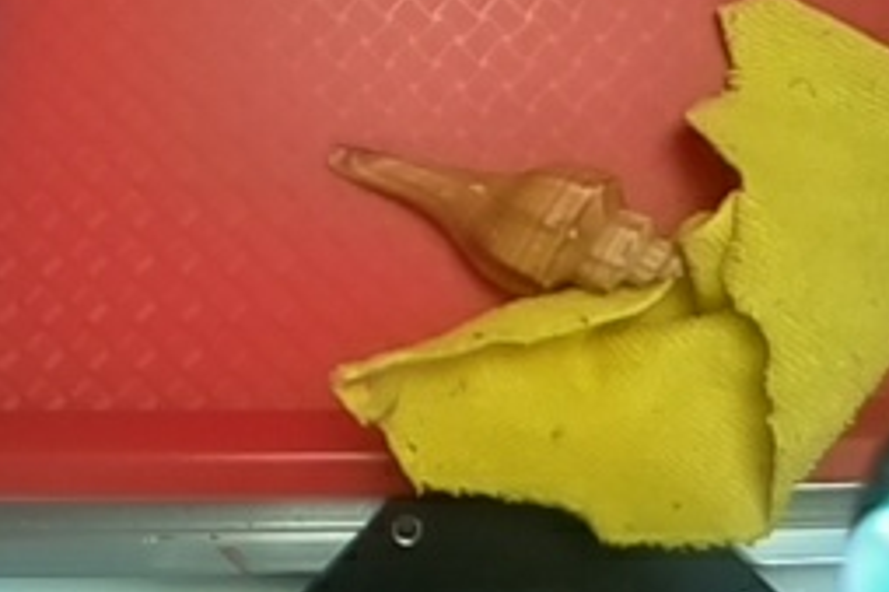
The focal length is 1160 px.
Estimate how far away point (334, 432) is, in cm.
27.6
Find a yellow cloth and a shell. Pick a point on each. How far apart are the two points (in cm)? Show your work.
Yellow cloth: pixel (782, 306), depth ≈ 26.0 cm
Shell: pixel (533, 225), depth ≈ 27.0 cm
Difference across the image ≈ 5.8 cm
Depth difference = 27.0 - 26.0 = 1.0 cm
Distance = √(difference across the image² + depth difference²) = √(5.8² + 1.0²) = 5.9 cm
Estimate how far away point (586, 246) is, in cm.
26.7
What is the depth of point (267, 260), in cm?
28.6
